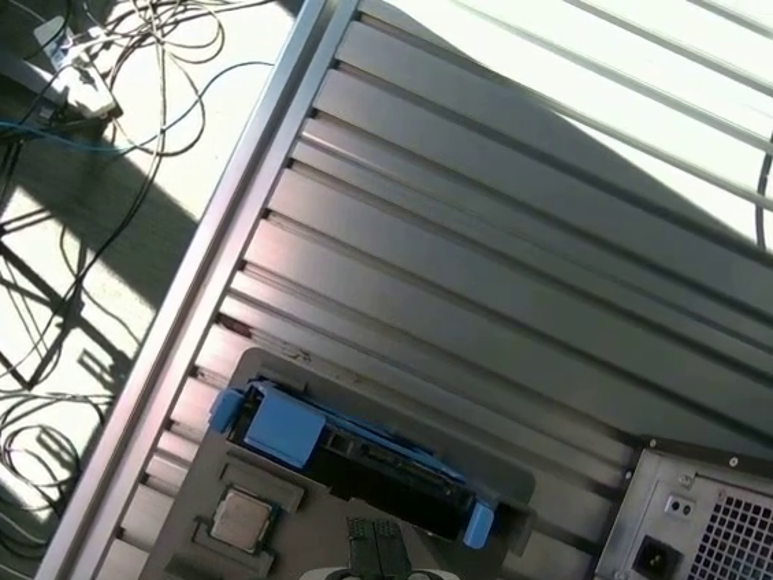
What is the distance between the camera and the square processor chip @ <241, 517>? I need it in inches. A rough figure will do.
~14 in
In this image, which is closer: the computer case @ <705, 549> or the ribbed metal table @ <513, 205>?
The computer case
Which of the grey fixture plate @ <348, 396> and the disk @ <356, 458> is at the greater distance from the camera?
The grey fixture plate
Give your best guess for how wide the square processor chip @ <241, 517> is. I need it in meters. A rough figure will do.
~0.03 m
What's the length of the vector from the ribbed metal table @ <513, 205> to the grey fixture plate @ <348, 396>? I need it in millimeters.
~179 mm
